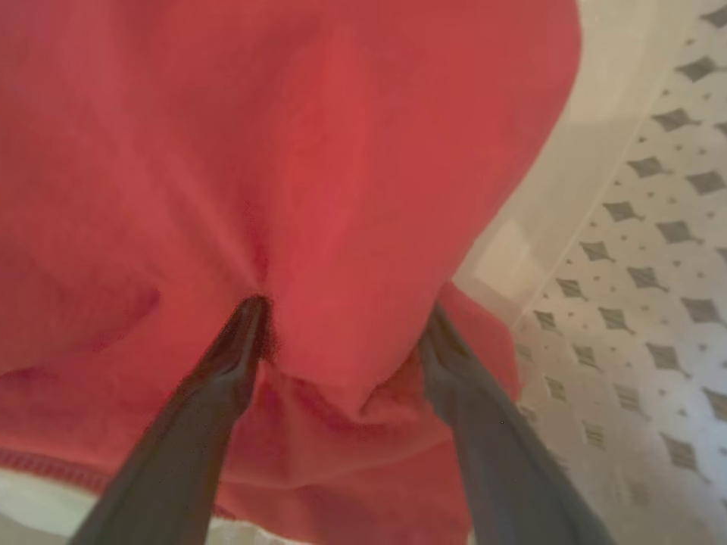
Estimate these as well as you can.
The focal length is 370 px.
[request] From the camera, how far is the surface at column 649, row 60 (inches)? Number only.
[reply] 3.7
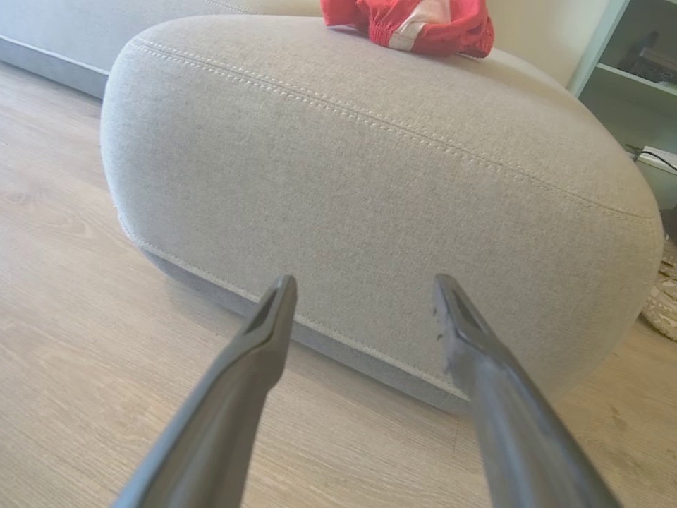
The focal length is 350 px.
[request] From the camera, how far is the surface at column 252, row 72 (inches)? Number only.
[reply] 11.3
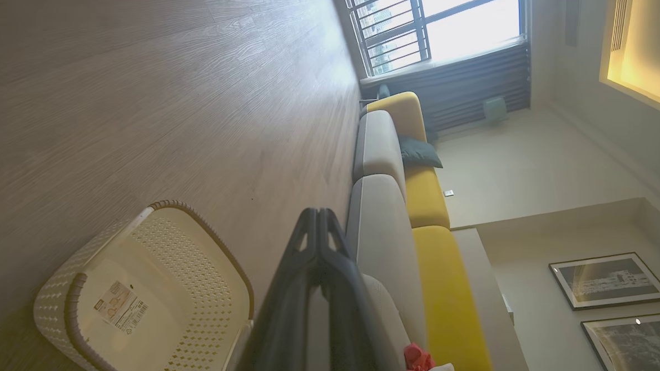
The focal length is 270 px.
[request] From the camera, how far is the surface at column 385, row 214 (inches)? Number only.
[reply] 61.2
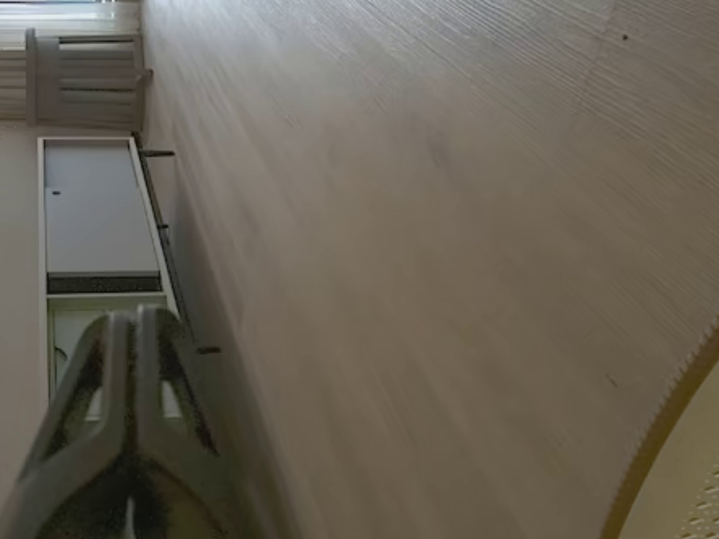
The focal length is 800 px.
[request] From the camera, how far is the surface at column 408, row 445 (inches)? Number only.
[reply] 47.4
